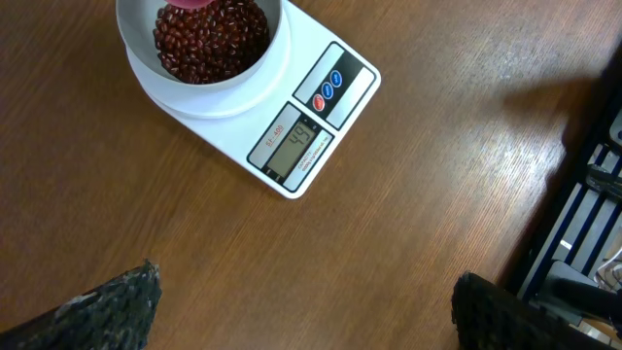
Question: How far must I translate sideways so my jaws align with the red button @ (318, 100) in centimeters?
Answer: Right: 0.7 cm.

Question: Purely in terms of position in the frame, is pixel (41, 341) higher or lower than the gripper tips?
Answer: Lower.

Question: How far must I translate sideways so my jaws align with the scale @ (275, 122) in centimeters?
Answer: Left: 3.3 cm.

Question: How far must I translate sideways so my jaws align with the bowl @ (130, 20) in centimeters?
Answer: Left: 13.8 cm.

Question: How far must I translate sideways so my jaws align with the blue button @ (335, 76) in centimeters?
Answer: Right: 2.3 cm.

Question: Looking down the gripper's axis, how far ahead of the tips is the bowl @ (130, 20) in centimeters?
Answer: Approximately 19.6 cm.

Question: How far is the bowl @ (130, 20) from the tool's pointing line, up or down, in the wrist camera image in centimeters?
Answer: Up: 7.3 cm.

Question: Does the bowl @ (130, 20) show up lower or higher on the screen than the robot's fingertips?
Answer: Higher.

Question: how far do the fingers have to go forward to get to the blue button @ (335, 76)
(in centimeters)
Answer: Approximately 24.4 cm.

